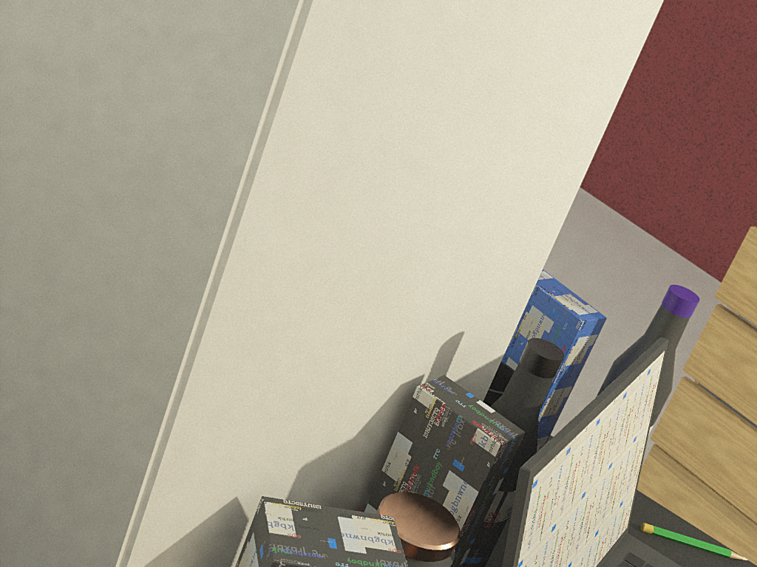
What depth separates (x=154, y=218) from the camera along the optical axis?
0.715 meters

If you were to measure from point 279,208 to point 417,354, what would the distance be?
0.299 meters

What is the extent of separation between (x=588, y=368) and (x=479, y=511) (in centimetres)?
218.1

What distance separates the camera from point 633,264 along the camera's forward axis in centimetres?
383.1

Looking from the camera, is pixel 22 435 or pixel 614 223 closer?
pixel 22 435

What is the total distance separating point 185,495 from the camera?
0.804 m

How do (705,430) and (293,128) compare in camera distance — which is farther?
(705,430)

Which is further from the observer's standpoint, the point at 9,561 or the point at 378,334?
the point at 378,334

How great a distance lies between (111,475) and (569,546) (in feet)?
1.419

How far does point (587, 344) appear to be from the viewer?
49.42 inches

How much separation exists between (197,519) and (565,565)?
35.8 cm

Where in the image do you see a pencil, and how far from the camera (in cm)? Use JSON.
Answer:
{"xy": [690, 541], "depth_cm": 128.2}

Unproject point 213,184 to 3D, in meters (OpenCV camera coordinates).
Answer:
(-0.085, -0.051, 0.687)

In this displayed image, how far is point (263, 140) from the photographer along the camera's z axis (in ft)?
2.201

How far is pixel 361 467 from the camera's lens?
3.344 ft

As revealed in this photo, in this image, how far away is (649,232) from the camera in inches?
161.36

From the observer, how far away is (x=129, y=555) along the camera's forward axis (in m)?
0.789

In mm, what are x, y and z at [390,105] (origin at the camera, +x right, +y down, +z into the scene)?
(7, -101, 753)
